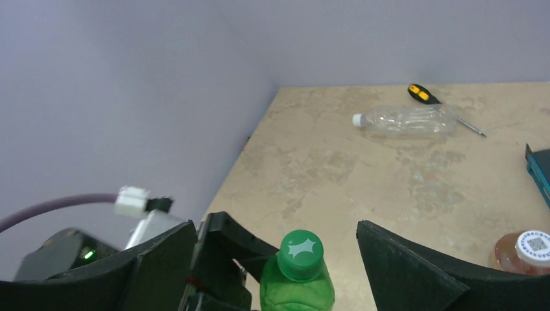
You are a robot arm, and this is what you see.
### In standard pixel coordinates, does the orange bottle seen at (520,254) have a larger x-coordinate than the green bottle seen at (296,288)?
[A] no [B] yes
B

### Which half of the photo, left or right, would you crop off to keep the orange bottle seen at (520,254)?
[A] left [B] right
A

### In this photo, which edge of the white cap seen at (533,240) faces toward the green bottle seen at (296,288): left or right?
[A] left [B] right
A

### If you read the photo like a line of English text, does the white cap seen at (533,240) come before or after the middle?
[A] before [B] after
B

